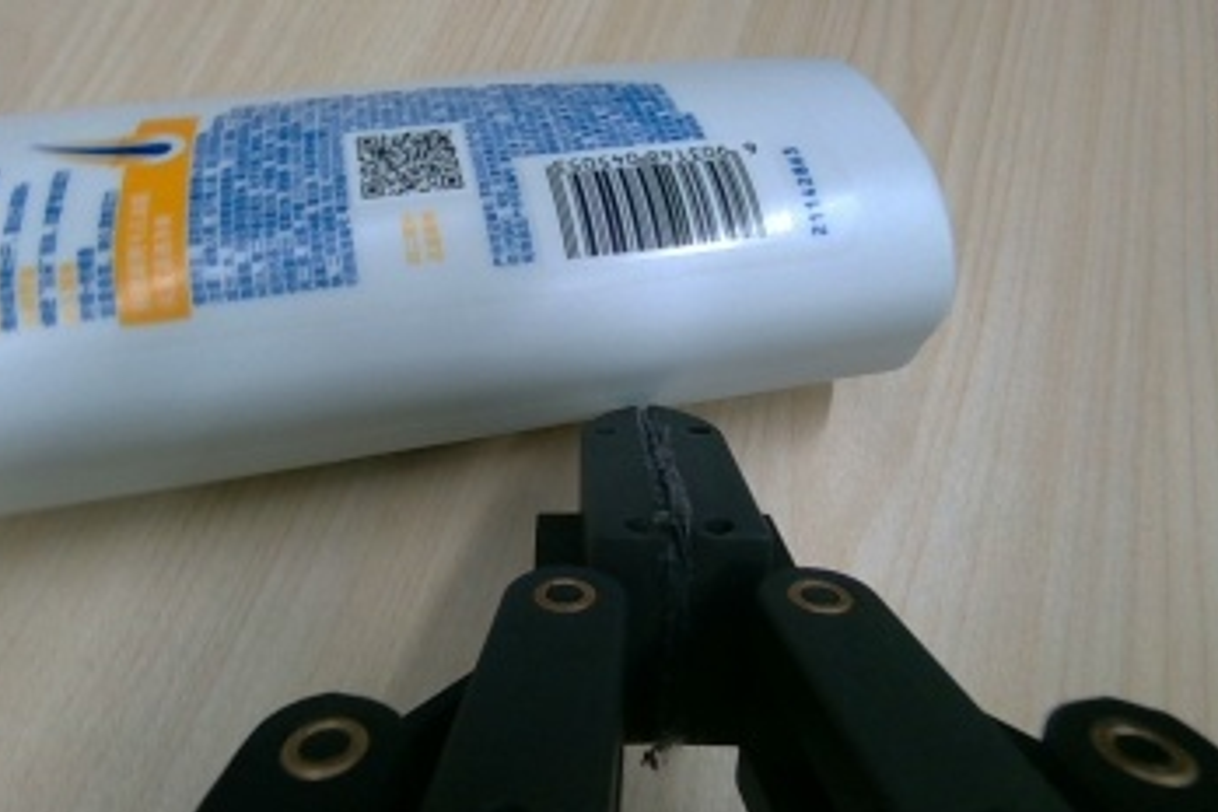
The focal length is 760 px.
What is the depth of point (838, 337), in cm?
10.9
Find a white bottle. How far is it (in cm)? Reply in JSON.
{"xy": [183, 292], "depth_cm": 8.6}
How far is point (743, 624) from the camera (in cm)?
7.5
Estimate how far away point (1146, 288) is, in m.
0.150
